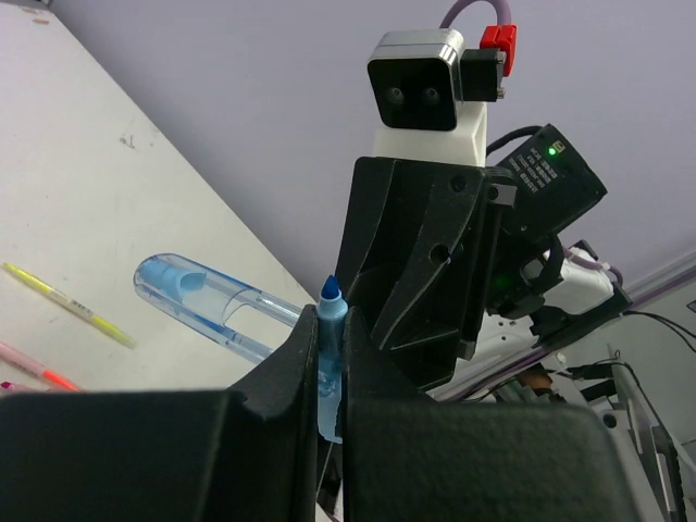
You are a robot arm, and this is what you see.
Question: Is the spot at 256,384 less than 4 cm from the camera?
Options: No | Yes
Answer: No

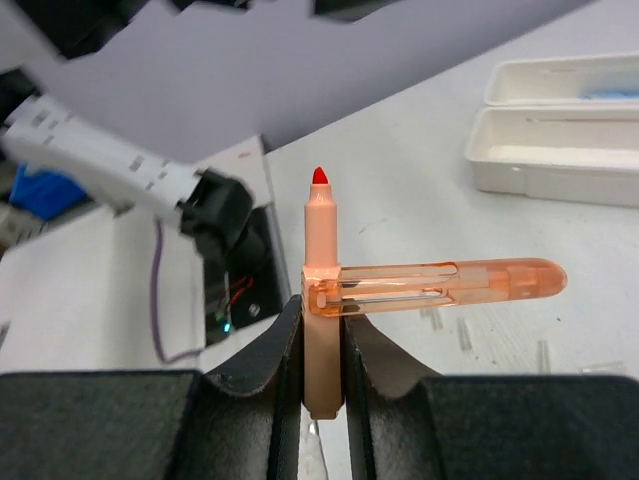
Question: Is the spot at 127,42 less than 100 cm from the camera?
Options: Yes | No
Answer: Yes

